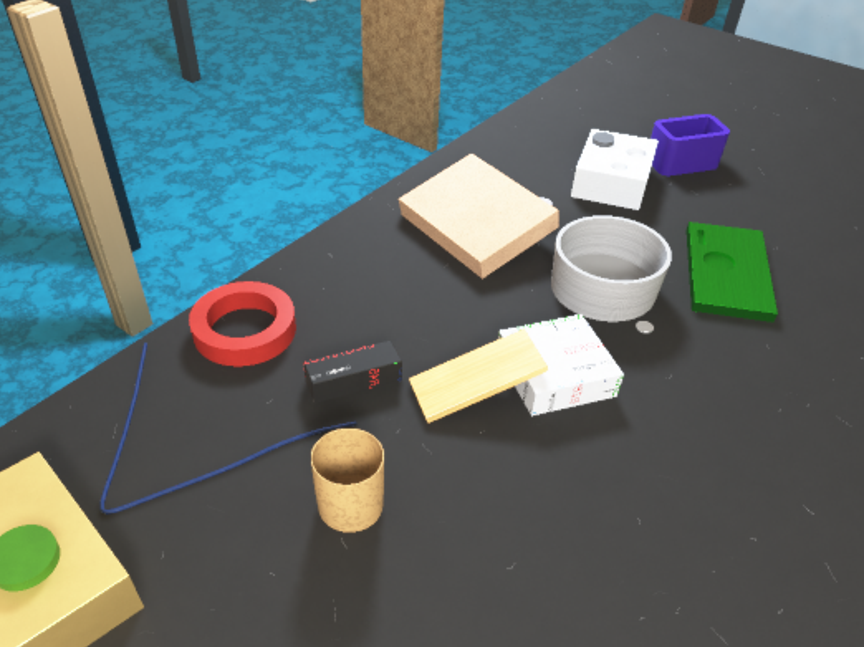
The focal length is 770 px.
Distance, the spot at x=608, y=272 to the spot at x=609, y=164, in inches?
7.4

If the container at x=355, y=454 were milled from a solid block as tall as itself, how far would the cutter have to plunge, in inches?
2.4

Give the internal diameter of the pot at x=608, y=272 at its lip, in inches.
4.6

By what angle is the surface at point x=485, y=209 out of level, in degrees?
12

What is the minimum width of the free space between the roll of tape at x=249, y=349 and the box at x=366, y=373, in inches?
2.0

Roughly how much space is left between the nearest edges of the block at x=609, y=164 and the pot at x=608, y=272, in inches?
4.6

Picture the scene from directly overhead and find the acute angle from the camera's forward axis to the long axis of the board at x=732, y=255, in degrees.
9

